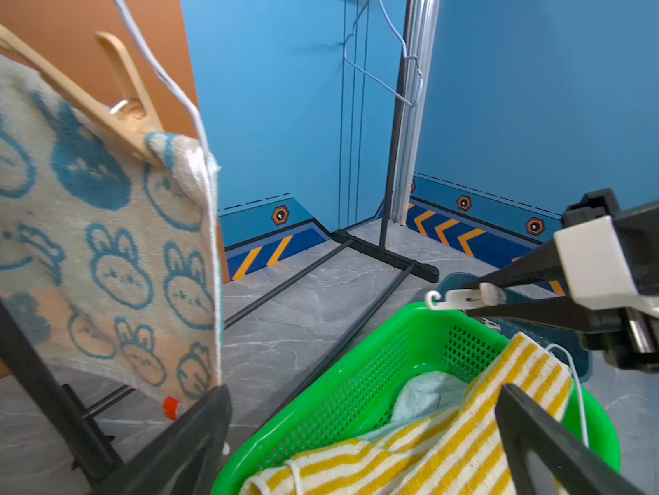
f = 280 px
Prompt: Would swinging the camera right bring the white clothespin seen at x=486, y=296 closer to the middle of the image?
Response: yes

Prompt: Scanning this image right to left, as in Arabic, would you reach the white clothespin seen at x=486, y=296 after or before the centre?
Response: before

